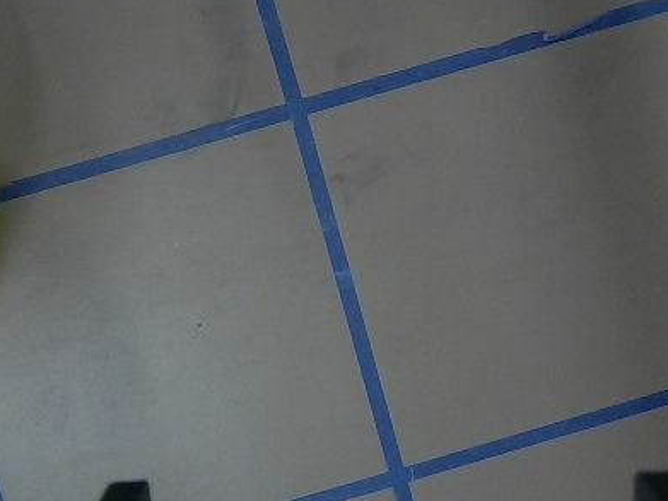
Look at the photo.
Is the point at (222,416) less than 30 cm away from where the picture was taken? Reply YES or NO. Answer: NO
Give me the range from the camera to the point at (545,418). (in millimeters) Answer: About 509 mm
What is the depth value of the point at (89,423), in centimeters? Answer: About 49.3 cm
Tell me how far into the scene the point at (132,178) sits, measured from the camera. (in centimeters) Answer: About 46.6 cm
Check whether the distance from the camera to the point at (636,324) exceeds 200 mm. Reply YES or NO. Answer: YES
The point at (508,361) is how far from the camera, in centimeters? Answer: About 50.1 cm
